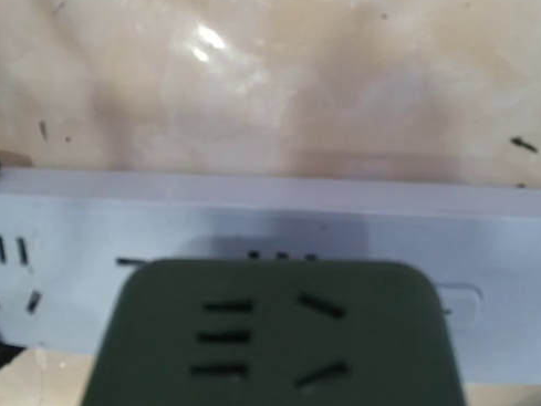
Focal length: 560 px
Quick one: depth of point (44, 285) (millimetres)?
Point (44, 285) sits about 133 millimetres away.
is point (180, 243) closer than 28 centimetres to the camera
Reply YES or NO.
YES.
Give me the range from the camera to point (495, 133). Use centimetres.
I'd say 13.8 centimetres.
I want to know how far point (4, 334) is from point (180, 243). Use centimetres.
Close to 6.0 centimetres.
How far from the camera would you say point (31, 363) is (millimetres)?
Looks like 177 millimetres.
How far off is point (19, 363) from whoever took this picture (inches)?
It's roughly 7.0 inches from the lens.
